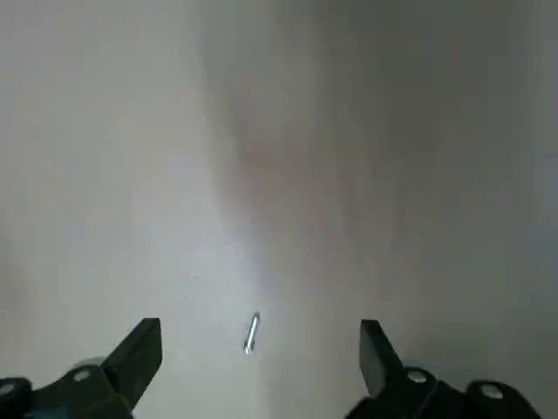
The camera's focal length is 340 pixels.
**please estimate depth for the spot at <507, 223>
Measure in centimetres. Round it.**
The depth is 27 cm.

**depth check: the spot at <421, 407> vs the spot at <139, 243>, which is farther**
It's the spot at <139, 243>.

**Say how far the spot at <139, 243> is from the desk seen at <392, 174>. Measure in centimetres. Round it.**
approx 21 cm

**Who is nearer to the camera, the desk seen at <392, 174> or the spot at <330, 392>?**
The desk seen at <392, 174> is closer.

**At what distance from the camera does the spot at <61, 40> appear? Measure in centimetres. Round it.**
The spot at <61, 40> sits about 25 cm away.

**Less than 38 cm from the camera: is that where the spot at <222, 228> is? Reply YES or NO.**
YES

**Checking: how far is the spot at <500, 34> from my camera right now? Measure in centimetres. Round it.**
Close to 24 cm.

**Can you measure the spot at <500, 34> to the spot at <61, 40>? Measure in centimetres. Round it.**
I'd say 32 cm.

